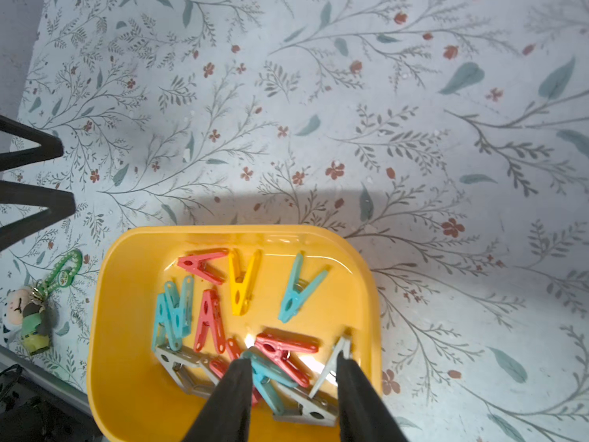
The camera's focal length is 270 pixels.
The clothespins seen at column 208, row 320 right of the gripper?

no

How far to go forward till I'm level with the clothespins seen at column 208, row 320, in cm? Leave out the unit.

12.7

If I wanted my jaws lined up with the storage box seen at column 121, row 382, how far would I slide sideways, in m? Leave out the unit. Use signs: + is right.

-0.160

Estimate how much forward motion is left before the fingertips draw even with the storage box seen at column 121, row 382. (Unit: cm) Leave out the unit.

9.5

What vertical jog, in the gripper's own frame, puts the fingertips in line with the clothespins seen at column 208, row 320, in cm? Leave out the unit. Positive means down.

10.4

